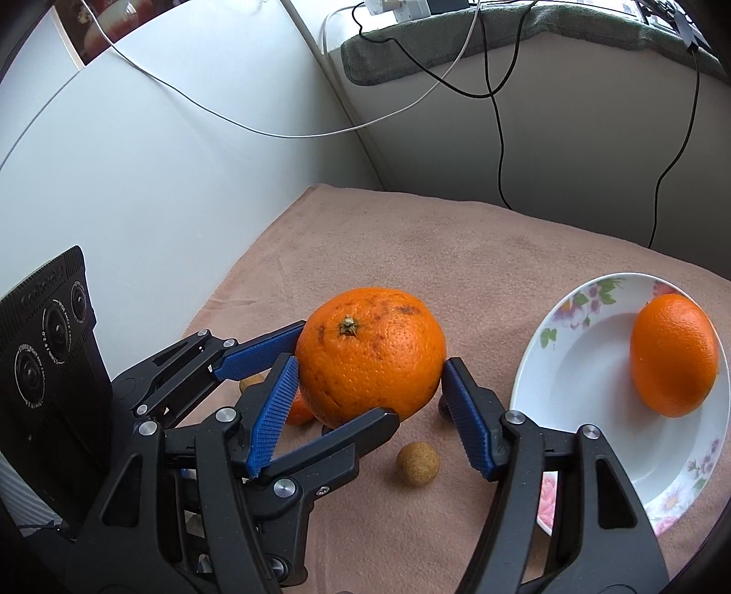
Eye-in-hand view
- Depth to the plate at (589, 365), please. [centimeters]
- 13.8 centimeters
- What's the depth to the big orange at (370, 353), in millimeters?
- 104 millimeters
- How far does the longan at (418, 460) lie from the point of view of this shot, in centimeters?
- 14.1 centimeters
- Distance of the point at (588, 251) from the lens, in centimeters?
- 18.6 centimeters
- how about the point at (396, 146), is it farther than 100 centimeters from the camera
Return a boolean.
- false
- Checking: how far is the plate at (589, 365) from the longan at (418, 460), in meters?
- 0.127 meters
